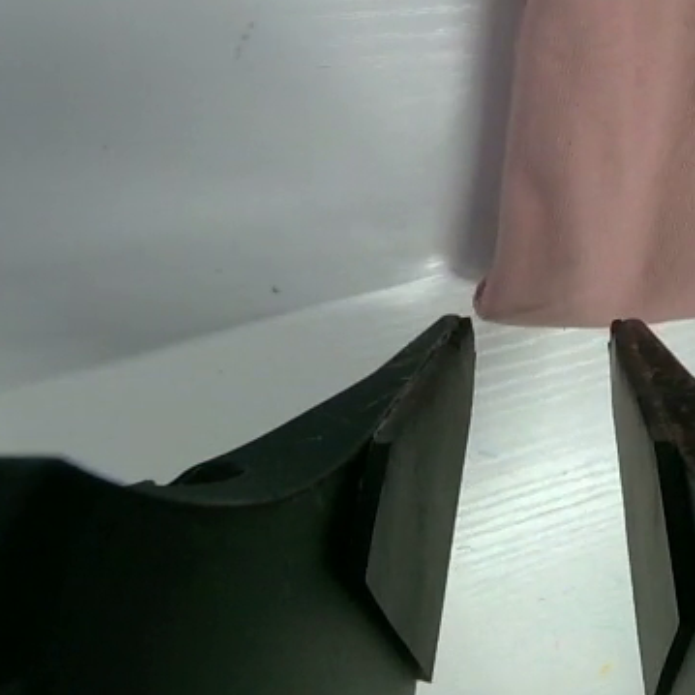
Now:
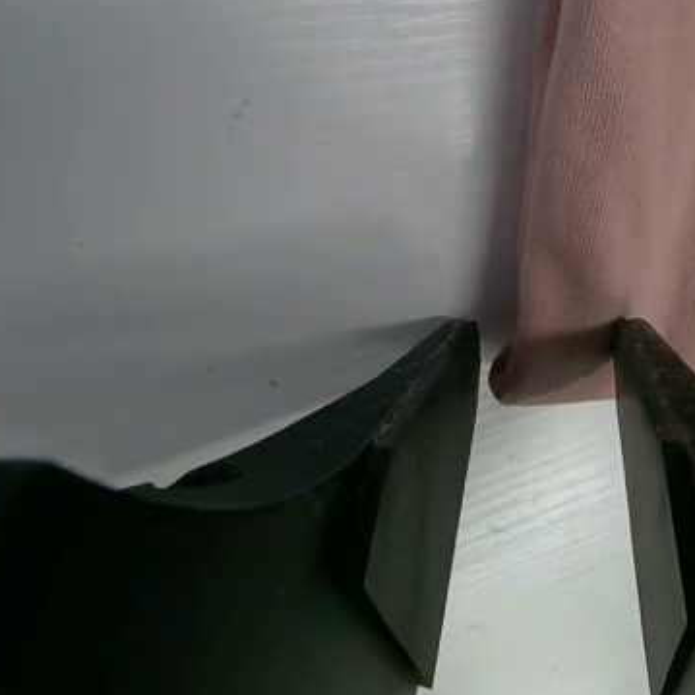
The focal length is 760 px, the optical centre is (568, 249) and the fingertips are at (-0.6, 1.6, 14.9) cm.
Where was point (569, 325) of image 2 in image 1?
[546, 254]
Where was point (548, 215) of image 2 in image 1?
[525, 137]
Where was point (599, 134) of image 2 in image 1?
[570, 65]
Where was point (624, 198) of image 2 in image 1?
[596, 127]
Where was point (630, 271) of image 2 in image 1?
[605, 199]
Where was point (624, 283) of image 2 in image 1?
[599, 211]
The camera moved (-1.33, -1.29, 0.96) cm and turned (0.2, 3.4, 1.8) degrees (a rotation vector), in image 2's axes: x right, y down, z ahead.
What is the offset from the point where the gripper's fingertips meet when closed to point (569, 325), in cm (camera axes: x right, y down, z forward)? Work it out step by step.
In image 1: (546, 254)
Lens distortion: small
Without the rotation = (546, 254) rotated by (-0.2, -3.4, -1.8) degrees = (501, 258)
Shift in x = 501 - 569 = -68 px
Pixels from centre = 501 - 568 = -67 px
Depth = (focal length × move right - pixels from centre × move ahead) / shift = (760 × (-1.33) - (-67) × 0.96) / (-68) = (-1010.8 - (-64.32)) / (-68) = -946.48 / (-68) = 13.9 cm
Right of the camera = (x - centre x) × depth / focal length = (569 - 568) × 13.9 / 760 = 0.0 cm
Down from the camera = (y - centre y) × depth / focal length = (325 - 249) × 13.9 / 760 = 1.4 cm
Offset = (right, down, depth) - fingertips = (0.0, 1.4, 13.9) - (-0.6, 1.6, 14.9) = (0.6, -0.2, -1.0) cm
Between the fingers? yes
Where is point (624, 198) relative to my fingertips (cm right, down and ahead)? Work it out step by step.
In image 1: (596, 127)
Lens distortion: small
Without the rotation = (596, 127) rotated by (-0.2, -3.4, -1.8) degrees = (547, 130)
Shift in x = 547 - 624 = -77 px
Pixels from centre = 547 - 568 = -21 px
Depth = (focal length × move right - pixels from centre × move ahead) / shift = (760 × (-1.33) - (-21) × 0.96) / (-77) = (-1010.8 - (-20.16)) / (-77) = -990.64 / (-77) = 12.9 cm
Right of the camera = (x - centre x) × depth / focal length = (624 - 568) × 12.9 / 760 = 1.0 cm
Down from the camera = (y - centre y) × depth / focal length = (198 - 249) × 12.9 / 760 = -0.9 cm
Offset = (right, down, depth) - fingertips = (1.0, -0.9, 12.9) - (-0.6, 1.6, 14.9) = (1.6, -2.5, -2.0) cm
Between the fingers? no
